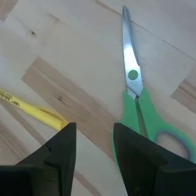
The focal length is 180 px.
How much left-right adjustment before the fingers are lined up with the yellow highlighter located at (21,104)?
left 80 mm

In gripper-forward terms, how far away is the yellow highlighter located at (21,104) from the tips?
105 mm

